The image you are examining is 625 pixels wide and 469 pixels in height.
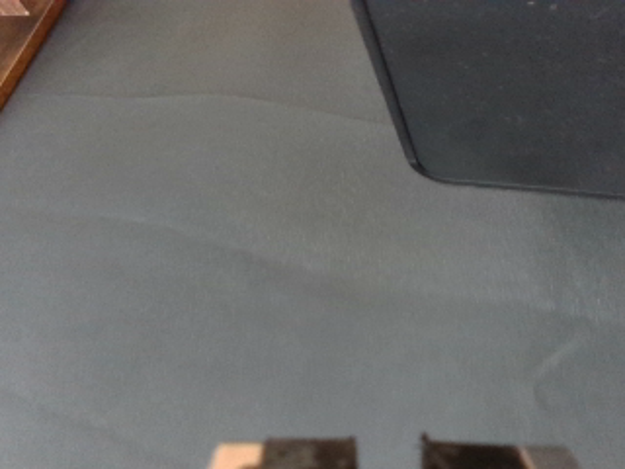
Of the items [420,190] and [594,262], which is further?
[420,190]

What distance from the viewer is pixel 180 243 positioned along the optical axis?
44.4 cm

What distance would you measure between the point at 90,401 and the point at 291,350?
0.140 m

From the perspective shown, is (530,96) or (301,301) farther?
(301,301)

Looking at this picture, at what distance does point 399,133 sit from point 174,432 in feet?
0.779

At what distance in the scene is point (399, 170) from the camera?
0.428 metres

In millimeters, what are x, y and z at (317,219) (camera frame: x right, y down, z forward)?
(-4, -10, 426)

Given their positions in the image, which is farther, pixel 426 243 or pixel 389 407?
pixel 426 243

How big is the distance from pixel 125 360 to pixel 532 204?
28.6cm

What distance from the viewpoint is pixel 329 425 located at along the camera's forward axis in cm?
35.3

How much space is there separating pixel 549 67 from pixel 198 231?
30.0 centimetres

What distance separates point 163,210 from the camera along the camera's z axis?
465 mm

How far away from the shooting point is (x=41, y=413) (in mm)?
407

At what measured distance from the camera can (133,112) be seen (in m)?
0.536

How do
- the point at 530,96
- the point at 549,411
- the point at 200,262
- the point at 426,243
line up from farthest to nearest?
1. the point at 200,262
2. the point at 426,243
3. the point at 549,411
4. the point at 530,96

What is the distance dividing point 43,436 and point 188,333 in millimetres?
115

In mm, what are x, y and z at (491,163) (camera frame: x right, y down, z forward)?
(74, -31, 264)

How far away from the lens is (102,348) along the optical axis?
16.45 inches

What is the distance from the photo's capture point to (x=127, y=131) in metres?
0.525

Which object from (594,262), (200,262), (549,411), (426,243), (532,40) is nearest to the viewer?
(532,40)

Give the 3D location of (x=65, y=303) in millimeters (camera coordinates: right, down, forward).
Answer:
(-192, 53, 449)

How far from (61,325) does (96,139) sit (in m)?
0.179

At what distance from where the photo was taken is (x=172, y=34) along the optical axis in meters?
0.577
